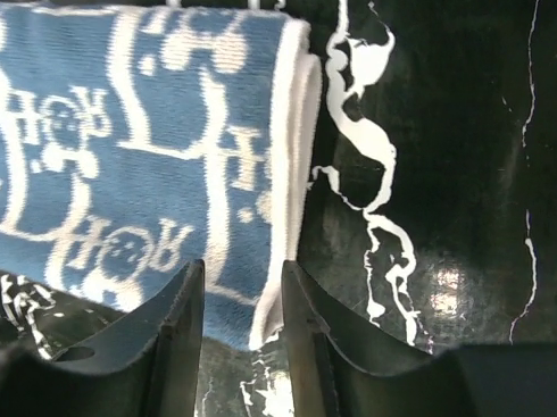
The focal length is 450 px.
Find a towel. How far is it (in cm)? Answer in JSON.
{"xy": [80, 149], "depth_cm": 19.8}
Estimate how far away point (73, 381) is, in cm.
4.3
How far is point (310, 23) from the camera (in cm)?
16.1
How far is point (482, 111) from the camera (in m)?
0.147
